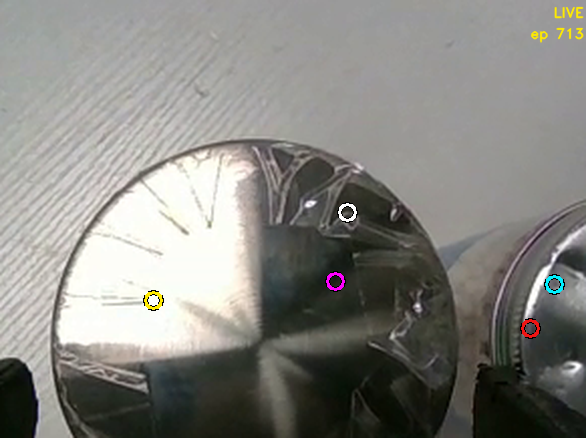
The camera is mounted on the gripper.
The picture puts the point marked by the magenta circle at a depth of one hundred thirty-two millimetres.
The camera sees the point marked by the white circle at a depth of one hundred thirty-six millimetres.
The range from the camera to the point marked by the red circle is one hundred forty-one millimetres.
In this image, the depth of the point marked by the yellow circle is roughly one hundred twenty-eight millimetres.
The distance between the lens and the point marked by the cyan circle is one hundred forty-three millimetres.
